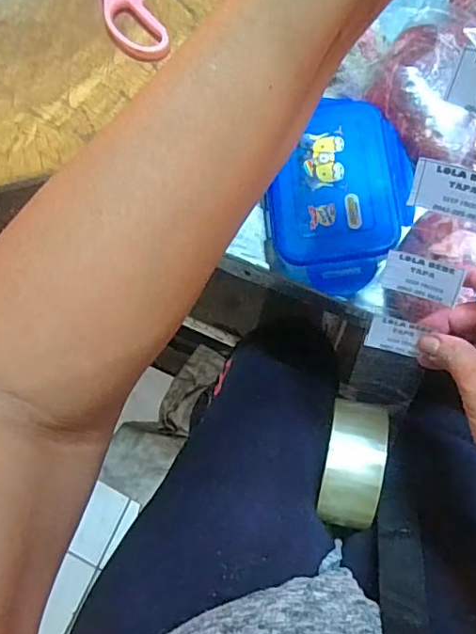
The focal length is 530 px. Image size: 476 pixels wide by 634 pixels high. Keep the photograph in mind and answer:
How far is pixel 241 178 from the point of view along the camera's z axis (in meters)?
0.213

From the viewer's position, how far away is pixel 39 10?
0.437 metres

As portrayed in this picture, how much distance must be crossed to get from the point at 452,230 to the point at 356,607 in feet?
0.913

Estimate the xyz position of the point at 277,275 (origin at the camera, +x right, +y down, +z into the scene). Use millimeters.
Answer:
(35, -37, 461)

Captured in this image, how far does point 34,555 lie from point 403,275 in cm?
25.0

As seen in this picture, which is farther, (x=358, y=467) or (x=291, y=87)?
(x=358, y=467)

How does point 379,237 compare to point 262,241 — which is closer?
point 379,237

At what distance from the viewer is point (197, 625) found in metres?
0.354

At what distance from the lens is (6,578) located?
0.166 m

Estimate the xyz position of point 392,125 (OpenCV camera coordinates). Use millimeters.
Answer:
(130, -161, 436)

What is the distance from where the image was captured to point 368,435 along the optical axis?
1.486ft

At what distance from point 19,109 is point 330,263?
0.883 ft

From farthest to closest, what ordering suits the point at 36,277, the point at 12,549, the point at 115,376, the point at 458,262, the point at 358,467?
the point at 358,467
the point at 458,262
the point at 115,376
the point at 36,277
the point at 12,549

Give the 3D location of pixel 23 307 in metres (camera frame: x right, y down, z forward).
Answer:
(-0.078, -0.004, 0.193)

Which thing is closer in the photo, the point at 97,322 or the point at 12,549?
the point at 12,549

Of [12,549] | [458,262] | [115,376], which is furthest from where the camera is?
[458,262]

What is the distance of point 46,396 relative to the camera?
0.204 metres

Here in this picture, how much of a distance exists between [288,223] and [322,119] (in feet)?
0.321

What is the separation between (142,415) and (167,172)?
3.040 feet

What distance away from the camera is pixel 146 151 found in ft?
0.636

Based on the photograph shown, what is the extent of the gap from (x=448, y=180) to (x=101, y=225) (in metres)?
0.193

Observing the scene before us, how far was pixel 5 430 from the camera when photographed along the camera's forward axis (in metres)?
0.190

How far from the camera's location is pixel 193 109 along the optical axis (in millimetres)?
193
